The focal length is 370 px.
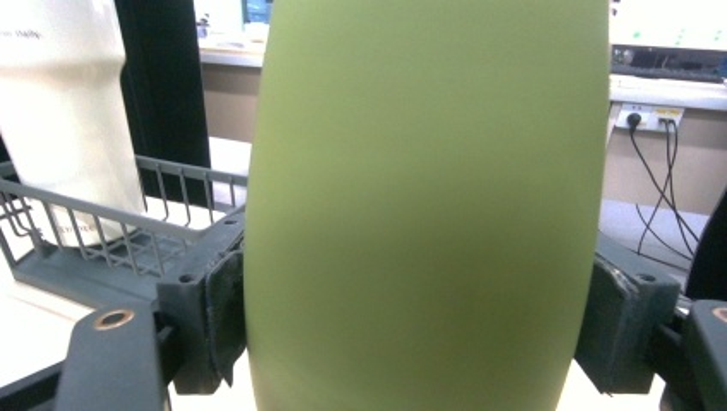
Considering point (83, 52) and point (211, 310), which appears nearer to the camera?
point (211, 310)

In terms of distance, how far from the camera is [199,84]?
1.32m

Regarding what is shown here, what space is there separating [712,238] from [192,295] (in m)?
1.43

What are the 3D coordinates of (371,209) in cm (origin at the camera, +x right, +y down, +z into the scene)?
(0.1, 0.1, 5.2)

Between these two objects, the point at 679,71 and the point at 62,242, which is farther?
the point at 679,71

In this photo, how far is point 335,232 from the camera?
0.179 feet

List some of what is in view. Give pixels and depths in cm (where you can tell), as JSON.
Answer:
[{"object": "basket", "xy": [110, 238]}, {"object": "tumbler", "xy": [59, 110], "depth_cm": 26.1}, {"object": "bottle", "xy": [420, 206], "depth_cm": 5.1}]

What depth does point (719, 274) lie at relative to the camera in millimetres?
1077

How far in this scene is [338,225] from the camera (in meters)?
0.05

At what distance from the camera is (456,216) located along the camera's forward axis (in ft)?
0.17

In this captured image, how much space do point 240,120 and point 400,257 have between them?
1845 millimetres

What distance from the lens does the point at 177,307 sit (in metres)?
0.07

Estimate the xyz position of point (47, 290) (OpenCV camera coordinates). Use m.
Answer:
(-0.273, 0.073, 0.319)

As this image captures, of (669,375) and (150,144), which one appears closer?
(669,375)

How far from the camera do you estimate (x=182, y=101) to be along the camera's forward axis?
4.368 ft

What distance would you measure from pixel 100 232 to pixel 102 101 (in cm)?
9.8

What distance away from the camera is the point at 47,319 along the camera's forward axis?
293 mm

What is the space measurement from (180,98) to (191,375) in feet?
4.78
